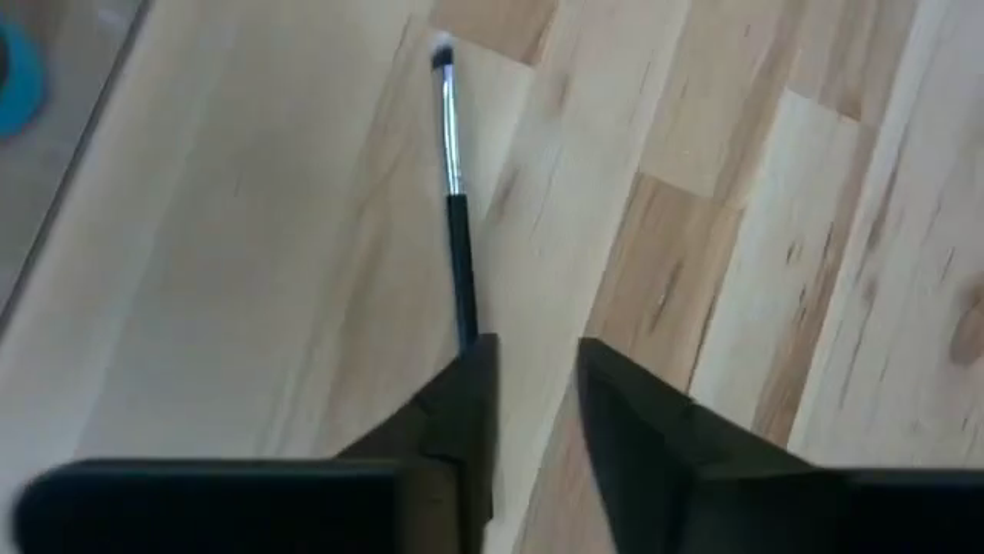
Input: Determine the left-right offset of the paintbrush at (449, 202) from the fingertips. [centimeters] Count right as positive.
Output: -2.5
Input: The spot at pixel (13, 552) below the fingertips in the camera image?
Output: yes
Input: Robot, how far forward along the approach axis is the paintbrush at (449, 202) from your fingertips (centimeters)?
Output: 6.1
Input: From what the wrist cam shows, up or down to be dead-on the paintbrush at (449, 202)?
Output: up
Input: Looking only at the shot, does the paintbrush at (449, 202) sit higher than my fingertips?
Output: yes
